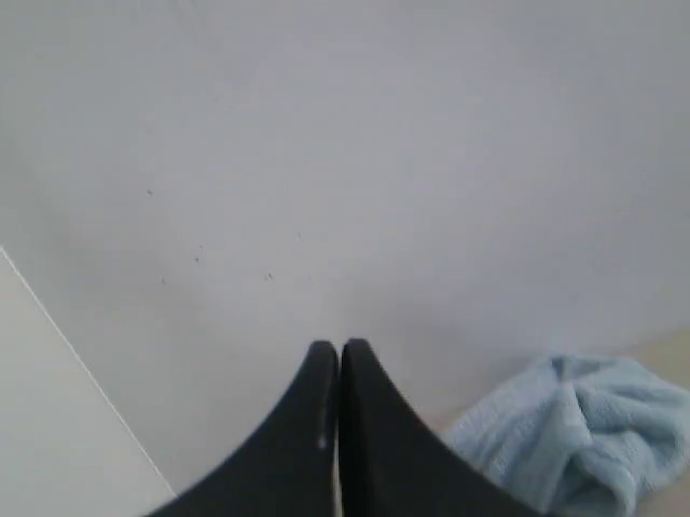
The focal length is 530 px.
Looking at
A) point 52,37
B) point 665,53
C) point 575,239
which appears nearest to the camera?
point 665,53

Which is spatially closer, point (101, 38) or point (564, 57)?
point (564, 57)

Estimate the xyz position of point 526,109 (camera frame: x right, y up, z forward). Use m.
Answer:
(0.210, 0.145, 0.611)

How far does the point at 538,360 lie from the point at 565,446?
282 millimetres

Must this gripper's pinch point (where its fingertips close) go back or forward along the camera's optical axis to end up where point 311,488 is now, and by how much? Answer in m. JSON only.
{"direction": "back", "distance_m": 0.056}

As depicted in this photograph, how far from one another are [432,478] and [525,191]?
61.7 centimetres

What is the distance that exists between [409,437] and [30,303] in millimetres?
1194

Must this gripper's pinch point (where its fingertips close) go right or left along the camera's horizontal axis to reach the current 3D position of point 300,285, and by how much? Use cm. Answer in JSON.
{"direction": "left", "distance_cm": 6.7}

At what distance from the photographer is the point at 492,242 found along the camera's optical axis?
68.2 cm

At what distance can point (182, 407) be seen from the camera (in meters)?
1.045

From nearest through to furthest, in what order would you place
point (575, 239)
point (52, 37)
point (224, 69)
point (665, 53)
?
point (665, 53) → point (575, 239) → point (224, 69) → point (52, 37)

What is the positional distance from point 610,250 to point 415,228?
236 mm

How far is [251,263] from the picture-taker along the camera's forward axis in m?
0.862

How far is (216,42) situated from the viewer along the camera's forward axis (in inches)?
29.36

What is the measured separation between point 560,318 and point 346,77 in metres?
0.411

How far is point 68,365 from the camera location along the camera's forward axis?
1.092m

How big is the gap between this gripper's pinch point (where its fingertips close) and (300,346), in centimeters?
77.5

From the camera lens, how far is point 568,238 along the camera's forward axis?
0.639 m

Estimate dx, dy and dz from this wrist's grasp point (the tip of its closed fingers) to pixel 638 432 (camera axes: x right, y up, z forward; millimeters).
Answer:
(248, -132, 328)

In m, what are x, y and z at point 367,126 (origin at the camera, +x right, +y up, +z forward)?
(0.031, 0.145, 0.700)

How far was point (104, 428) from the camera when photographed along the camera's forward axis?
109.4cm

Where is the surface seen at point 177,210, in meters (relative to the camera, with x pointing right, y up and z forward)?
(-0.276, 0.043, 0.886)

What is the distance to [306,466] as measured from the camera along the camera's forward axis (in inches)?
2.74

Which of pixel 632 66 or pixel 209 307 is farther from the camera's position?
pixel 209 307

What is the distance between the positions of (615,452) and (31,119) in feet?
3.229

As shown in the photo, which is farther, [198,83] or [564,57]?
[198,83]

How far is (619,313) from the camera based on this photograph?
2.112 feet
